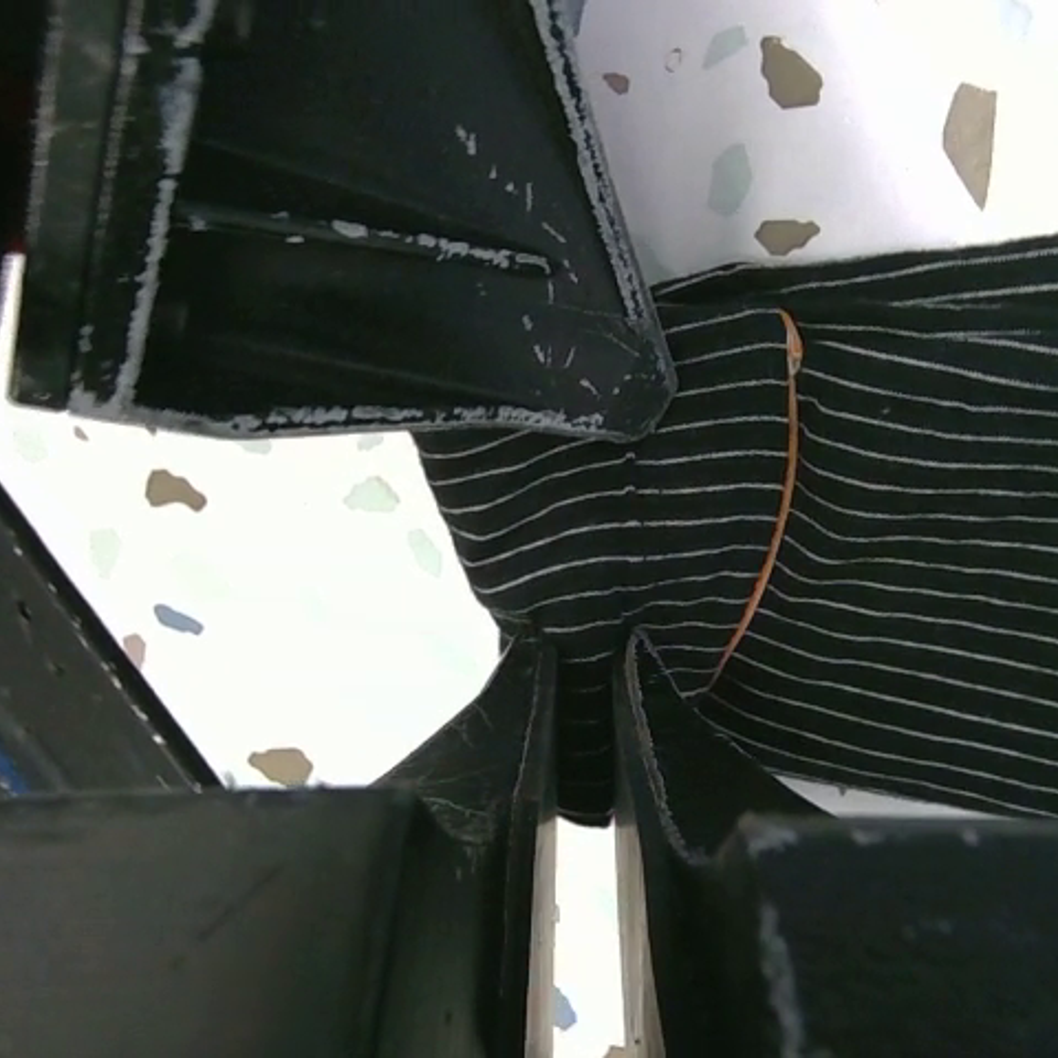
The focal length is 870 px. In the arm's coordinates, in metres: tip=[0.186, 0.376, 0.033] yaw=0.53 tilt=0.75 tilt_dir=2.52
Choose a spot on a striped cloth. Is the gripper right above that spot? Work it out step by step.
Striped cloth: at (1021, 618)
Spot straight below the gripper: (627, 614)
Gap right in the picture ≈ 0.070 m
Gap up in the picture ≈ 0.008 m
Picture right, in the arm's axes = (cos(yaw), sin(yaw)) = (cos(0.53), sin(0.53)) = (0.863, 0.506)
Picture up, in the arm's axes = (-sin(yaw), cos(yaw)) = (-0.506, 0.863)
Move = gap right × picture right + gap up × picture up = 0.070 × (0.863, 0.506) + 0.008 × (-0.506, 0.863) = (0.056, 0.042) m
Target = tip + move = (0.186, 0.376) + (0.056, 0.042) = (0.242, 0.418) m
Length of the move = √(0.056² + 0.042²) = 0.070 m
Lined up (within 0.02 m)? 0.070 ≥ 0.02, so no
